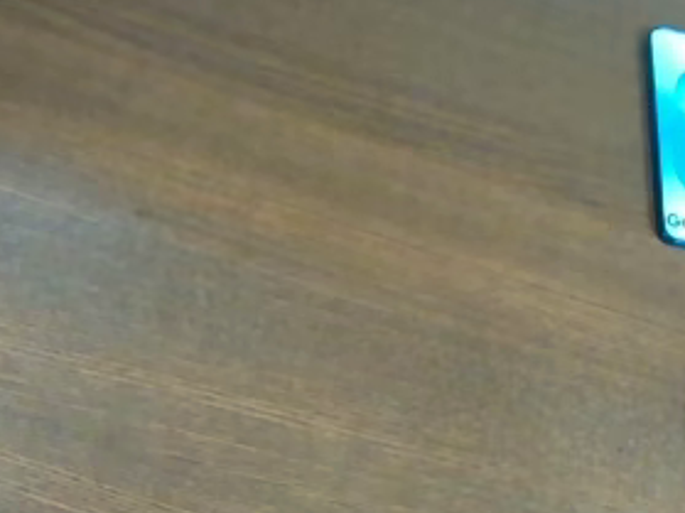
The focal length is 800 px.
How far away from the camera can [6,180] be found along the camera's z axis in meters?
0.403

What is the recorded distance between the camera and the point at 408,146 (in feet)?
1.466

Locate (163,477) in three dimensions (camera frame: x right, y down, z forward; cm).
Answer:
(-7.8, 9.7, 35.5)

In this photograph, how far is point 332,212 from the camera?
16.64 inches

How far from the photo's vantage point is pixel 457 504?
14.49 inches

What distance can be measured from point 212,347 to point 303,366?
0.143 ft

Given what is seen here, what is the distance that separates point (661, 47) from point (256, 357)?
0.327m

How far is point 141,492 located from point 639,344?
261 mm

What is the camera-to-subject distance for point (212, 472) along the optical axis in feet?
1.177

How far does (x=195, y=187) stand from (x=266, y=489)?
0.156 metres

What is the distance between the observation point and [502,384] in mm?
397

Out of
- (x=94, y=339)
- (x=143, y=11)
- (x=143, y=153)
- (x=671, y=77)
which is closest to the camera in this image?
(x=94, y=339)

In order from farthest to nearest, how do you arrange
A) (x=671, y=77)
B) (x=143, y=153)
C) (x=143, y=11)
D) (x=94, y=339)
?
1. (x=671, y=77)
2. (x=143, y=11)
3. (x=143, y=153)
4. (x=94, y=339)

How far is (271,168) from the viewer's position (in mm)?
428

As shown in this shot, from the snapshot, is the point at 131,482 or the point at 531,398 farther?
the point at 531,398

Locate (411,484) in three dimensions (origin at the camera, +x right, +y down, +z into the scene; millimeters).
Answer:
(33, 107, 369)

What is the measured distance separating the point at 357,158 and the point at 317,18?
0.313ft

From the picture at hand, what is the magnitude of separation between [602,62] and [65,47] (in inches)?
12.46

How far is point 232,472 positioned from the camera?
360 millimetres

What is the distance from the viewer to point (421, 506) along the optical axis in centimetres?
36.5

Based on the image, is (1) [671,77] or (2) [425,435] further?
(1) [671,77]

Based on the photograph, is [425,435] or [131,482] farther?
[425,435]

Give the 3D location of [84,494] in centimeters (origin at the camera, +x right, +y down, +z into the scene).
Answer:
(-10.9, 10.2, 34.8)
